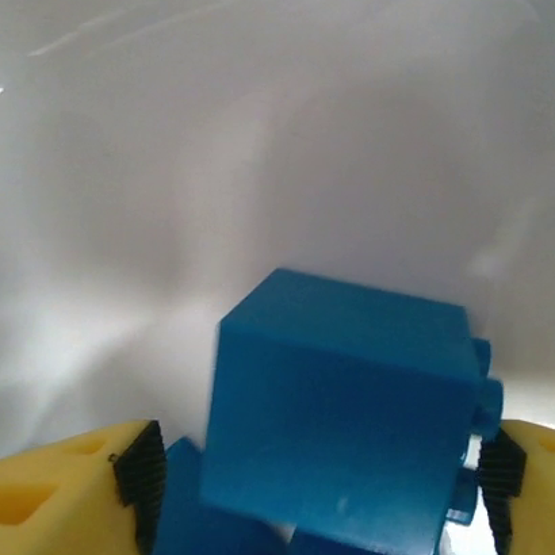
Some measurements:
- depth to the tilted blue brick at 341,436: 0.078 metres
